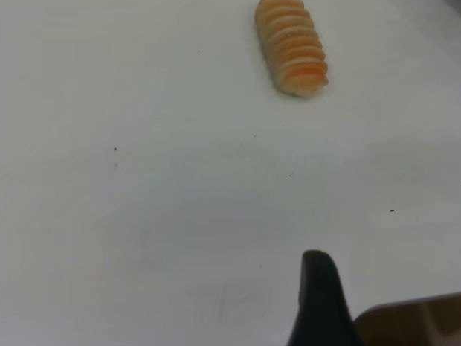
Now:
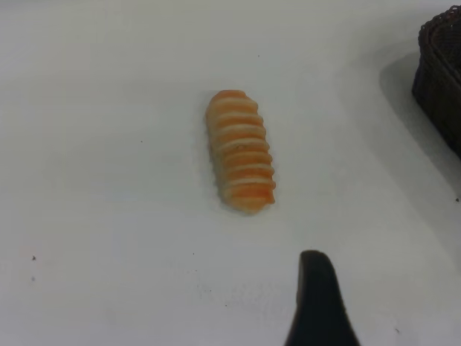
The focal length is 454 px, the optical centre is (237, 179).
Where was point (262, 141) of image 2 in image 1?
[311, 29]
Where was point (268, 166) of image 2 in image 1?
[318, 48]
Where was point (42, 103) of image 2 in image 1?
[110, 29]
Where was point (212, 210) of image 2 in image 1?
[269, 99]
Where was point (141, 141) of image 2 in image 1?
[198, 49]
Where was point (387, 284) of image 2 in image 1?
[453, 148]
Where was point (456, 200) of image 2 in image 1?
out of view
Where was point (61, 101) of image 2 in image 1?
[125, 25]
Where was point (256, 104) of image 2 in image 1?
[301, 2]
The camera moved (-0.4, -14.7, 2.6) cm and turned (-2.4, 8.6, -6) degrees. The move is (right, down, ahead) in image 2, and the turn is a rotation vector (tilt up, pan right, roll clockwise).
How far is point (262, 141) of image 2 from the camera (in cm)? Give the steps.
In image 1: (311, 29)
Lens distortion: small
With the camera's turn undone = (311, 29) rotated by (2.4, -8.6, 6) degrees = (259, 15)
Disparity in y = 15 - 141 = -126 px
Pixels from centre = 15 - 179 = -164 px
Depth = (focal length * move down - pixels from centre * move ahead) / disparity = (454 * (-14.7) - (-164) * 2.6) / (-126) = (-6673.8 - (-426.4)) / (-126) = -6247.4 / (-126) = 49.6 cm
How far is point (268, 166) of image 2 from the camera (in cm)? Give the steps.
In image 1: (318, 48)
Lens distortion: small
With the camera's turn undone = (318, 48) rotated by (2.4, -8.6, 6) degrees = (264, 35)
Disparity in y = 35 - 166 = -131 px
Pixels from centre = 35 - 179 = -144 px
Depth = (focal length * move down - pixels from centre * move ahead) / disparity = (454 * (-14.7) - (-144) * 2.6) / (-131) = (-6673.8 - (-374.4)) / (-131) = -6299.4 / (-131) = 48.1 cm
